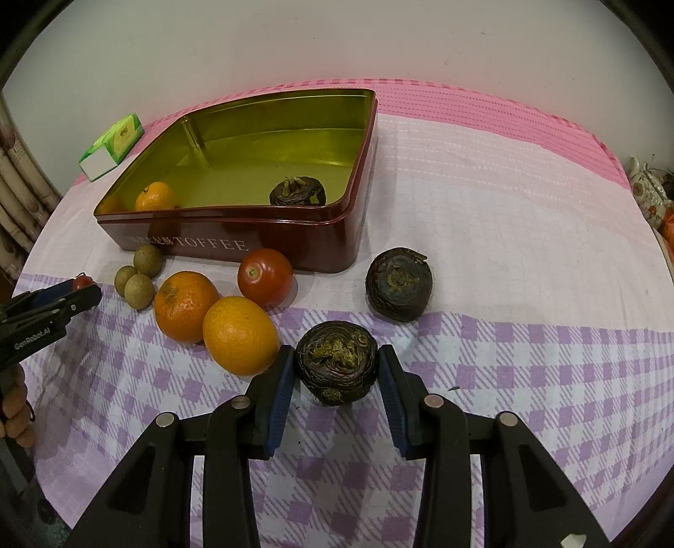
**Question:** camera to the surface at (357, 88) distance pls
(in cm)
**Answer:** about 19.0 cm

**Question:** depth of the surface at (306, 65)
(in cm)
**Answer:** about 31.6 cm

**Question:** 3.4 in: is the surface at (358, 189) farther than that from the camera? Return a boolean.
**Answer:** true

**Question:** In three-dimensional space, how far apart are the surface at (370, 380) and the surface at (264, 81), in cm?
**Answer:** about 49.2 cm

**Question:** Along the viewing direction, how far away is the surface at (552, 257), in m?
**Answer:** about 0.146 m

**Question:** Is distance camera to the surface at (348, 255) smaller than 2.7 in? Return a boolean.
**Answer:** false

